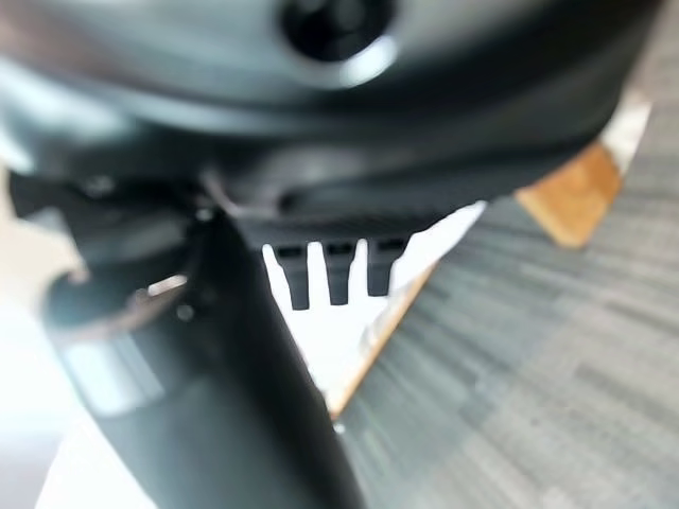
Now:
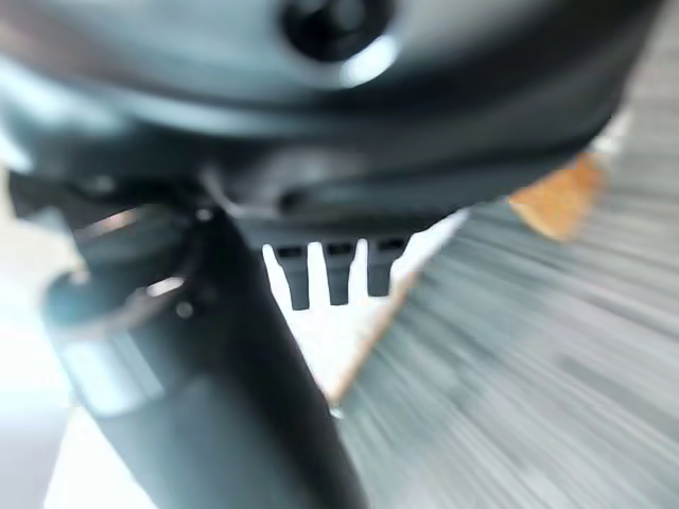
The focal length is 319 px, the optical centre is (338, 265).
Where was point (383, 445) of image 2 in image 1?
[388, 465]
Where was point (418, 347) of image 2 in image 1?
[426, 359]
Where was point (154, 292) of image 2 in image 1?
moved
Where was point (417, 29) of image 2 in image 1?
moved
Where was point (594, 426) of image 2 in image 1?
[621, 445]
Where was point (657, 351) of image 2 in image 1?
out of view
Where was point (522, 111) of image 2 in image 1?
on the gripper
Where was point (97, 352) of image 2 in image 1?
moved
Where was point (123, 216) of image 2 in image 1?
moved
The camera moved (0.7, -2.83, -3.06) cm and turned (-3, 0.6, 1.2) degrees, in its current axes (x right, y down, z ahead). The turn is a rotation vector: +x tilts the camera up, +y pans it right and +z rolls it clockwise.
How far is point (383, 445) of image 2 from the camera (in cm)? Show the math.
Same point in image 1: (388, 465)
Lens distortion: small
Corrected for the turn = (388, 465) rotated by (3, -0.6, -1.2) degrees = (387, 441)
Shift in x = 387 - 383 = 4 px, too small to triangulate
Depth: about 92.3 cm
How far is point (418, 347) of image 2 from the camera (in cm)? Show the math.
Same point in image 1: (426, 359)
Lens distortion: small
Corrected for the turn = (426, 359) rotated by (3, -0.6, -1.2) degrees = (423, 339)
Shift in y = 339 - 347 = -8 px, too small to triangulate
Depth: about 92.7 cm
